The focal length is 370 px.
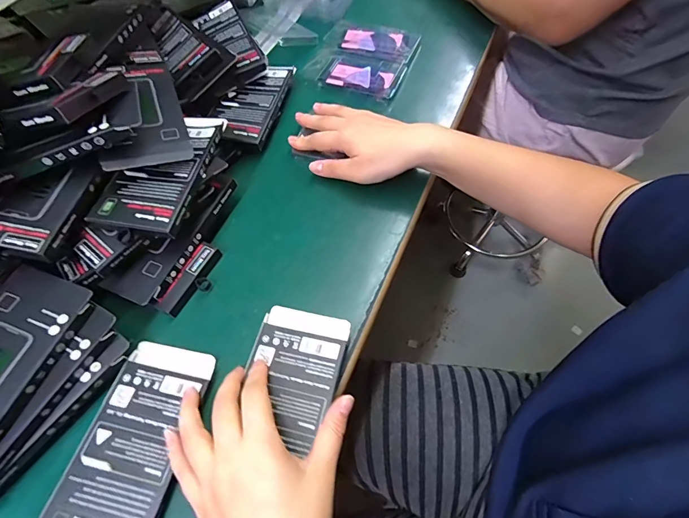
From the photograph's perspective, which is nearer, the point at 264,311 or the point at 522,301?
the point at 264,311

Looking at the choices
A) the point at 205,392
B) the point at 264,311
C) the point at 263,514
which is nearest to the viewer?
the point at 263,514

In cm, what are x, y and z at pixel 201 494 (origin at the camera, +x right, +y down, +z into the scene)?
(-9.3, 15.3, 23.9)

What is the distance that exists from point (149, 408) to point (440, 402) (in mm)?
301

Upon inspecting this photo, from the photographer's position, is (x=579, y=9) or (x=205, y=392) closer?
(x=205, y=392)

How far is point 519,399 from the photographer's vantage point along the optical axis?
0.43m

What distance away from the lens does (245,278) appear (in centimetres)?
35.9

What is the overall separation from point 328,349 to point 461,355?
783mm

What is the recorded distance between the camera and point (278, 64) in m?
0.50

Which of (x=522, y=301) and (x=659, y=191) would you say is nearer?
(x=659, y=191)

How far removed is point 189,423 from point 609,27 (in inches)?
25.54

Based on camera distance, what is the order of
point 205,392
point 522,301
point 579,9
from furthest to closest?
point 522,301 → point 579,9 → point 205,392

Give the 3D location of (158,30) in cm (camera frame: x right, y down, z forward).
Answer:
(-22.8, -28.0, 45.3)

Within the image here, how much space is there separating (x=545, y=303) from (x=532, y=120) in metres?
0.60

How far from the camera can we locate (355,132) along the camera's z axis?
15.15 inches

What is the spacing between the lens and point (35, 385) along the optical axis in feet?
0.90

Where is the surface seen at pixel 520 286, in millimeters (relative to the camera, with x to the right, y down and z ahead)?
(505, 80, 1058)

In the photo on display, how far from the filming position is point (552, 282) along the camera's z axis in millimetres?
1024

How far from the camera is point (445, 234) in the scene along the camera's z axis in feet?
3.52

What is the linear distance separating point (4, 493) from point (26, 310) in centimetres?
14.4

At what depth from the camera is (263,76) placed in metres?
0.47

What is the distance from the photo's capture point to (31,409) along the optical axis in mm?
270

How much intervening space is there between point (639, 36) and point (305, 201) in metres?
0.47
